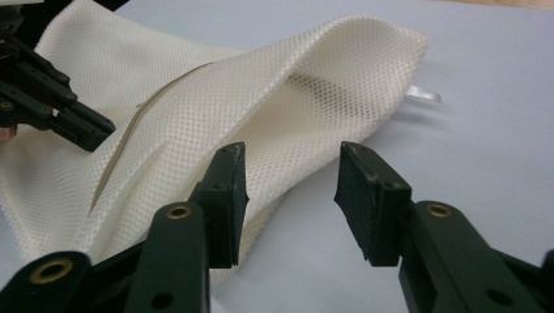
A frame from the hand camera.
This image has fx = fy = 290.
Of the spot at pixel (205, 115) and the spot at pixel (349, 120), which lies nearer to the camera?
spot at pixel (205, 115)
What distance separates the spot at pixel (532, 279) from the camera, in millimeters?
60
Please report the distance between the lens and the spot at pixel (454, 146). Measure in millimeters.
213
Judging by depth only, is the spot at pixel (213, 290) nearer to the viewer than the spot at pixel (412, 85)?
Yes.
